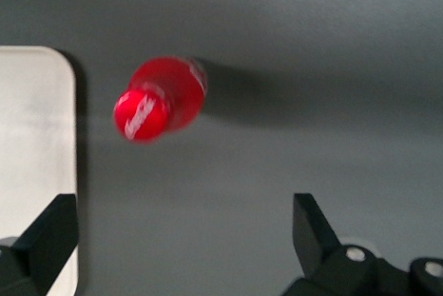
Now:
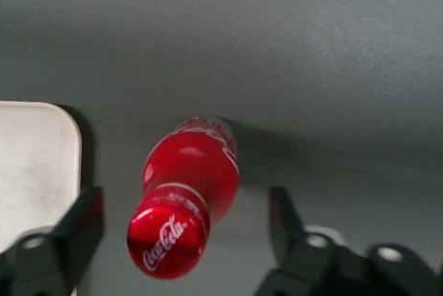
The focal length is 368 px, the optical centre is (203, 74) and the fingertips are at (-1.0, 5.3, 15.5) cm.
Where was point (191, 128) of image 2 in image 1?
[166, 57]
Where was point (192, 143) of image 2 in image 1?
[164, 62]
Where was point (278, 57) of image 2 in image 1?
[243, 4]
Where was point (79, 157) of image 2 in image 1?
[74, 94]
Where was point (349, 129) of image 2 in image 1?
[304, 65]
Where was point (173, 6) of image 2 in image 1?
out of view
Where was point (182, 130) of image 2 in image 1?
[158, 57]
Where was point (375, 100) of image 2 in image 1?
[325, 40]
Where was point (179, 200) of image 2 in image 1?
[150, 88]
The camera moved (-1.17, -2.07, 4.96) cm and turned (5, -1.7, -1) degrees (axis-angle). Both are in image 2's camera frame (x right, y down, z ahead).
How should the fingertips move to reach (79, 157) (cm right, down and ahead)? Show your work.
Match in image 1: (74, 94)
Lens distortion: small
Without the rotation = (74, 94) rotated by (-5, 1.7, 1) degrees = (85, 124)
Shift in y = 124 − 157 = -33 px
Pixels from centre = 124 − 74 = 50 px
Depth = (focal length × move down − pixels from centre × move ahead) / shift = (368 × (-2.07) − 50 × 4.96) / (-33) = (-761.76 − 248) / (-33) = -1009.76 / (-33) = 30.6 cm
Right of the camera = (x − centre x) × depth / focal length = (79 − 203) × 30.6 / 368 = -10.3 cm
Down from the camera = (y − centre y) × depth / focal length = (157 − 74) × 30.6 / 368 = 6.9 cm
Offset = (right, down, depth) − fingertips = (-10.3, 6.9, 30.6) − (-1.0, 5.3, 15.5) = (-9.3, 1.6, 15.1) cm
Between the fingers? no
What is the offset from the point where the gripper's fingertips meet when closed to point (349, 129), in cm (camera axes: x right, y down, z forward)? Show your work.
Match in image 1: (304, 65)
Lens distortion: small
Without the rotation = (304, 65) rotated by (-5, 1.7, 1) degrees = (316, 99)
Shift in x = 316 − 349 = -33 px
Pixels from centre = 316 − 203 = 113 px
Depth = (focal length × move right − pixels from centre × move ahead) / shift = (368 × (-1.17) − 113 × 4.96) / (-33) = (-430.56 − 560.48) / (-33) = -991.04 / (-33) = 30.0 cm
Right of the camera = (x − centre x) × depth / focal length = (349 − 203) × 30.0 / 368 = 11.9 cm
Down from the camera = (y − centre y) × depth / focal length = (129 − 74) × 30.0 / 368 = 4.5 cm
Offset = (right, down, depth) − fingertips = (11.9, 4.5, 30.0) − (-1.0, 5.3, 15.5) = (12.9, -0.8, 14.5) cm
Between the fingers? no
